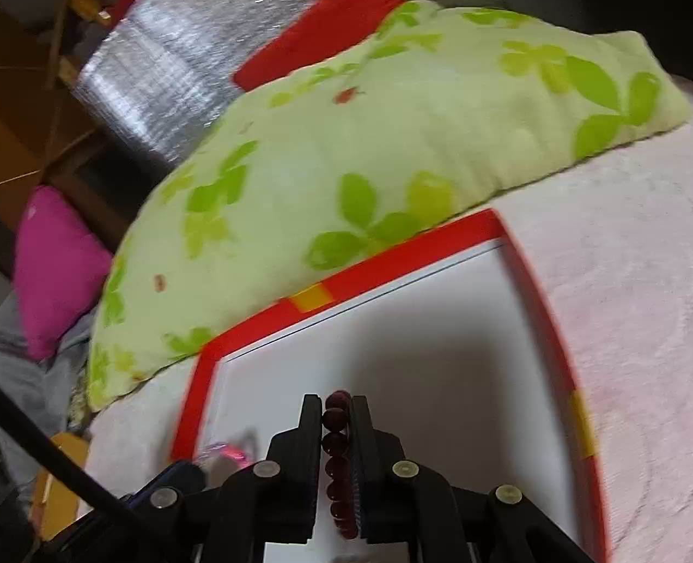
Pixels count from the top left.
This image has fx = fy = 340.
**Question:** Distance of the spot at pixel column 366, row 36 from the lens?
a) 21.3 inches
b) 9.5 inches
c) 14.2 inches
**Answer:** a

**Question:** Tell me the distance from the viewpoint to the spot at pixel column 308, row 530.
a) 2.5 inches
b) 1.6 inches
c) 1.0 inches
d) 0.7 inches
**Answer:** a

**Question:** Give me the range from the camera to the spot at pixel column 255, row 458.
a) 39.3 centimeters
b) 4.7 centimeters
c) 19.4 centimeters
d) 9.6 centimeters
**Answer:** c

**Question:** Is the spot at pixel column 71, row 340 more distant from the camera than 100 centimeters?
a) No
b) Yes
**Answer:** a

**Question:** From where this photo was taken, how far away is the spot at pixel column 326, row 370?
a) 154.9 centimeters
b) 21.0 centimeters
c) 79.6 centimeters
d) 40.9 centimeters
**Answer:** b

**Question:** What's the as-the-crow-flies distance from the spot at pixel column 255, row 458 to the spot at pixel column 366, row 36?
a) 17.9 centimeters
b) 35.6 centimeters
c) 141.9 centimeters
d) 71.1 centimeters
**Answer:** d

